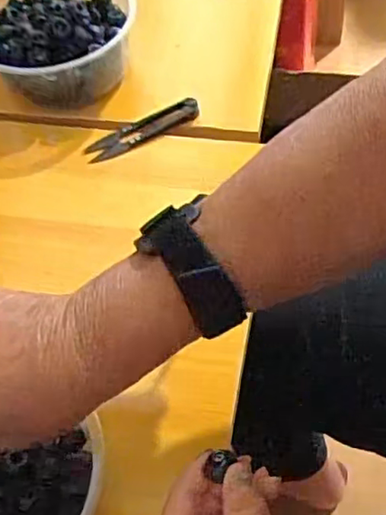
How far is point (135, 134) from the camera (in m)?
0.488
